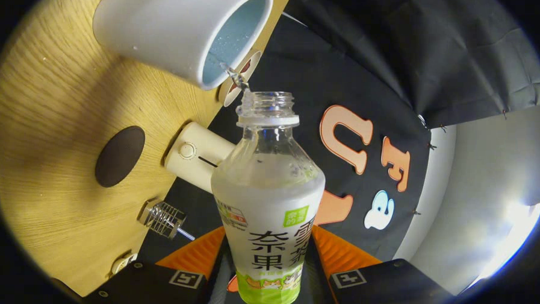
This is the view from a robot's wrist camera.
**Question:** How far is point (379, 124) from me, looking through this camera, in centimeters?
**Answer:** 95.5 cm

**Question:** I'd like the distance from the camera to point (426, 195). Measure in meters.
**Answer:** 1.172 m

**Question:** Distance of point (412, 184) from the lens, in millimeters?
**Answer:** 1027 mm

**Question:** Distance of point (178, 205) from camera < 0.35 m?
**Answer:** No

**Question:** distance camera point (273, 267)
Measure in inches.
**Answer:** 4.0 in

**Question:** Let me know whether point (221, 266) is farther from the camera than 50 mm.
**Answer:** Yes

